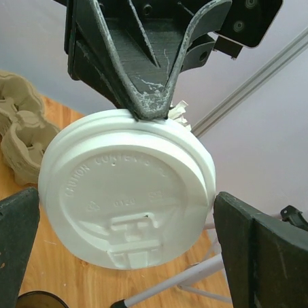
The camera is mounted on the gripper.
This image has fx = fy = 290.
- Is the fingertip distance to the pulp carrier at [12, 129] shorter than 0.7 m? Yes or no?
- Yes.
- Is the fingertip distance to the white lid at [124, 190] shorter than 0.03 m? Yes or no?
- Yes.
